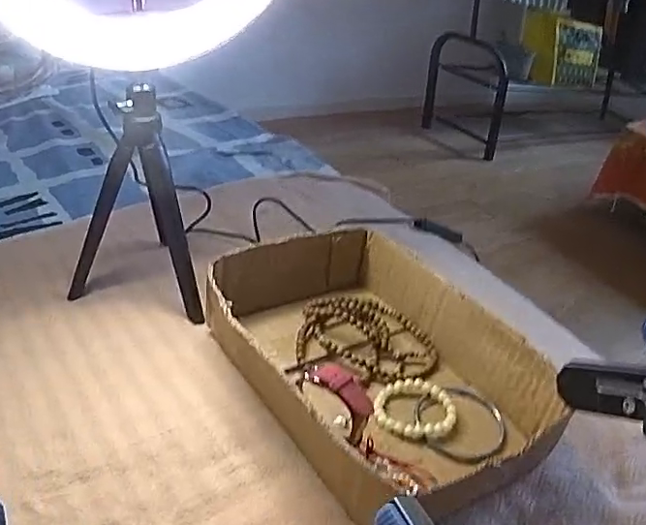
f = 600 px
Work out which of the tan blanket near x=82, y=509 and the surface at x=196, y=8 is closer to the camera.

tan blanket near x=82, y=509

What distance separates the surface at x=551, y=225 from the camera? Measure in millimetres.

1559

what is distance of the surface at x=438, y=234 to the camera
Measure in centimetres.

71

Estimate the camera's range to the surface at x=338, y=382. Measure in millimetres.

358

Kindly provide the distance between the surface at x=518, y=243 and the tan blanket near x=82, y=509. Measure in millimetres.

1300

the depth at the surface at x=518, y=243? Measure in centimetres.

143

